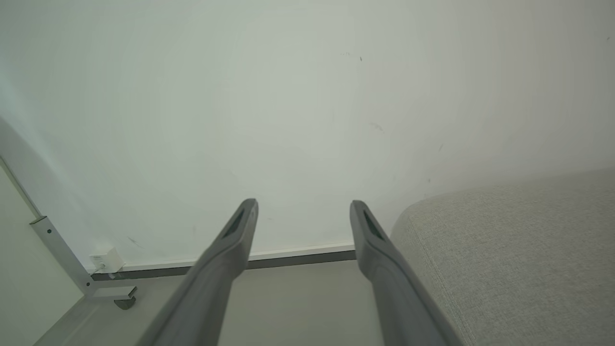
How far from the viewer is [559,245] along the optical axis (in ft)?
0.809

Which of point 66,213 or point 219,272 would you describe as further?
point 66,213

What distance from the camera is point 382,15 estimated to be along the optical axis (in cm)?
49.6

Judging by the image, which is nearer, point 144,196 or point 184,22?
point 184,22

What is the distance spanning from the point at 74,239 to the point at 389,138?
1.214 metres

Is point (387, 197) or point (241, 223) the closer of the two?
point (241, 223)

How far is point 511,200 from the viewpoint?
1.110 ft

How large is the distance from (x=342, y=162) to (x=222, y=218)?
16.93 inches

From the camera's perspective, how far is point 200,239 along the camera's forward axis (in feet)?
2.703

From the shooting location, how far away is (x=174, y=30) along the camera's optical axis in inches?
21.53

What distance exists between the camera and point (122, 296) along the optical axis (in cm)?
75.7

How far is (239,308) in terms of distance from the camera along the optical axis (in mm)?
718

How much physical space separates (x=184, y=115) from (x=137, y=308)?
684 millimetres

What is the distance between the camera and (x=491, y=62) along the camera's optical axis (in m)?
0.510

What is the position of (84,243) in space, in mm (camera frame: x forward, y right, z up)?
(899, -882, -208)

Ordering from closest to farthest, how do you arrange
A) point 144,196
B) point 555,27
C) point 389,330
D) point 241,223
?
point 389,330 → point 241,223 → point 555,27 → point 144,196

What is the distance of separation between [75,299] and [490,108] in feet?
4.447

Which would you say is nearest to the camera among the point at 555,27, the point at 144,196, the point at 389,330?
the point at 389,330

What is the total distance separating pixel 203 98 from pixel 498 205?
674 mm

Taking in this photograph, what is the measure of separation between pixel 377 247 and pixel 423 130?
0.607 metres

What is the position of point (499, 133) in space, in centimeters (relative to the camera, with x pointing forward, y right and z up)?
(57.5, 48.9, 14.7)

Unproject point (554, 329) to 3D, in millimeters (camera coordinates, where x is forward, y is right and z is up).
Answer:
(187, 216, -120)

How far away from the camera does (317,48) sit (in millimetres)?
538
